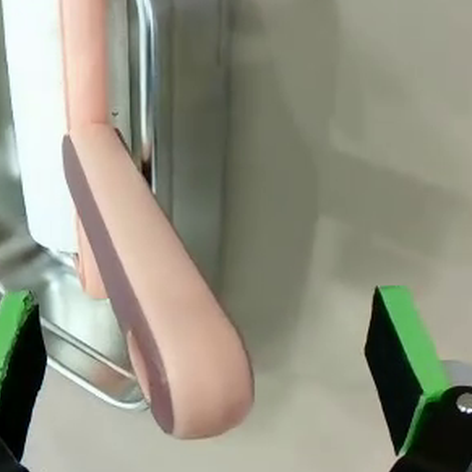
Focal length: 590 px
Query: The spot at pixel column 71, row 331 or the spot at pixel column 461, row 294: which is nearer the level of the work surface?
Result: the spot at pixel column 461, row 294
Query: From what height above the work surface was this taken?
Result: approximately 167 millimetres
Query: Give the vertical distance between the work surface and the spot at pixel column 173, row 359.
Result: approximately 111 millimetres
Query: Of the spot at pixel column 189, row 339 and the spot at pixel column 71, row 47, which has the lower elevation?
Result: the spot at pixel column 71, row 47
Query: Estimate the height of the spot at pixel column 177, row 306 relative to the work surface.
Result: approximately 101 millimetres
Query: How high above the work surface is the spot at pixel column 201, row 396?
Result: approximately 111 millimetres
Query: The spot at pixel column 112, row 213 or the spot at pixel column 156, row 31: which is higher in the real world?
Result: the spot at pixel column 112, row 213
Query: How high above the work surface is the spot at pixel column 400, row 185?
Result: approximately 0 millimetres
